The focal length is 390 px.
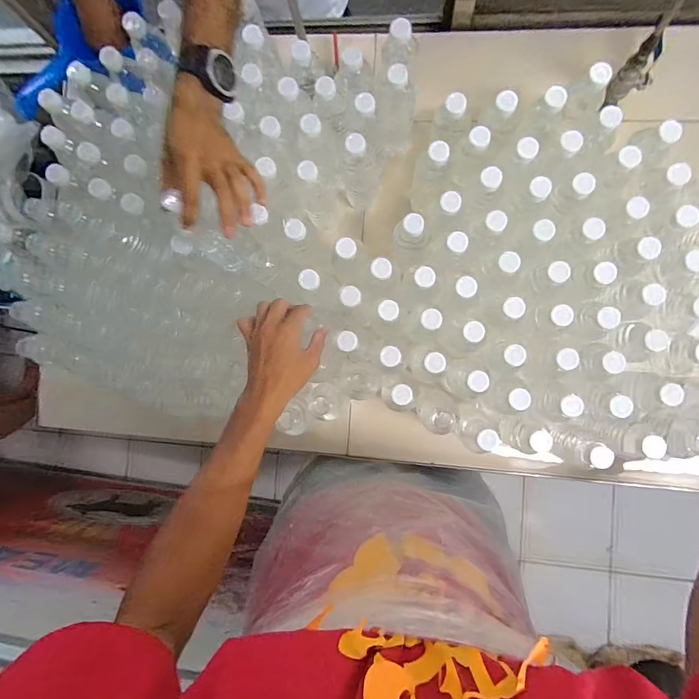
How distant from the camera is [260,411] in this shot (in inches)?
17.32

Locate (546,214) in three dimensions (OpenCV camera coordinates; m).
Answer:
(0.274, -0.187, 0.539)

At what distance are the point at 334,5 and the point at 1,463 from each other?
1599 mm

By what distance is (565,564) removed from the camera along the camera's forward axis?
60.35 inches

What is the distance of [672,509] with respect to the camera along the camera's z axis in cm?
122.1

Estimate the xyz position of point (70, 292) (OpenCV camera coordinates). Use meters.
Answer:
(-0.423, -0.087, 0.588)

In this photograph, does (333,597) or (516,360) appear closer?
(333,597)

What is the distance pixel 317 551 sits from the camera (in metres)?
0.391

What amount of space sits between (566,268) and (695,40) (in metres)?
0.560

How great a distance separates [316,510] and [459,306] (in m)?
0.358

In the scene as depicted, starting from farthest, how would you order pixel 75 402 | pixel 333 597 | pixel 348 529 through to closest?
pixel 75 402, pixel 348 529, pixel 333 597

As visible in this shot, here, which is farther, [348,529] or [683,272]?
[683,272]

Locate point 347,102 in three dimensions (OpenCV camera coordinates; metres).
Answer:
(-0.003, -0.362, 0.568)

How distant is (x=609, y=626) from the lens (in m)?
1.380

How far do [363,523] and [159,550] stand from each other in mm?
200

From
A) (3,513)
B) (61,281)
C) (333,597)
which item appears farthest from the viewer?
(3,513)

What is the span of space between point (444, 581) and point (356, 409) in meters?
0.369

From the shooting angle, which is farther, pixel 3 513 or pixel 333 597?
pixel 3 513

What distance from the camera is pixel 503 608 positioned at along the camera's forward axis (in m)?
0.358

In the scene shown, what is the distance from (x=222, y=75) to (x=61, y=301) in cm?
41.1

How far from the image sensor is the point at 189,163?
1.410 feet

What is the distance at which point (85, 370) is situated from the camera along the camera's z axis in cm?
57.7

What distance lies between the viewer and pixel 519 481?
1.438 m
